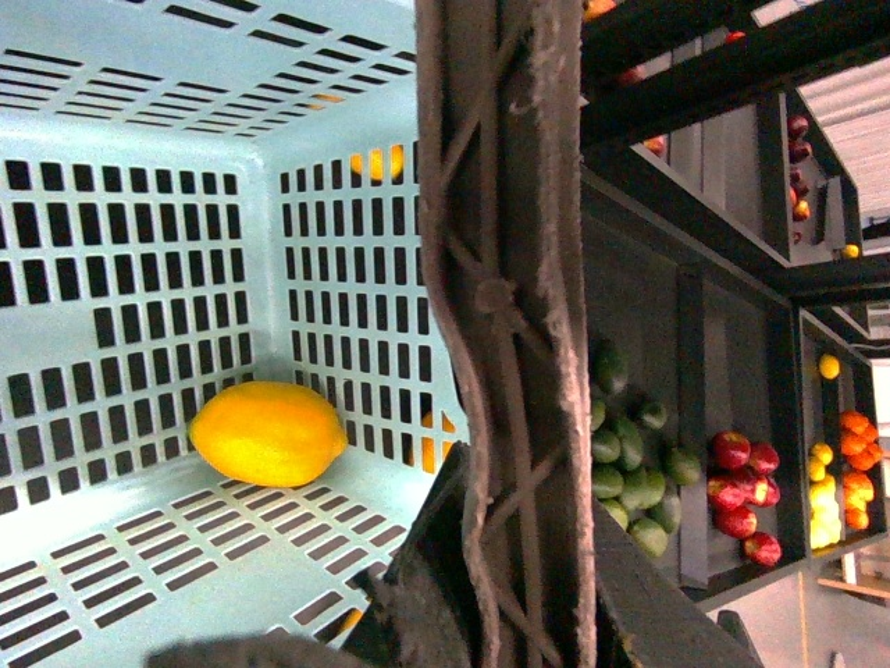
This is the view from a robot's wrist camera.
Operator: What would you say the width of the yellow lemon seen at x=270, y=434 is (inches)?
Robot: approximately 2.3 in
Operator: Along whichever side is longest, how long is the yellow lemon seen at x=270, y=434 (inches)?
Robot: approximately 3.5 in
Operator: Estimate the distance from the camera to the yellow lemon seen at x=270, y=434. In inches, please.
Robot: approximately 12.2 in
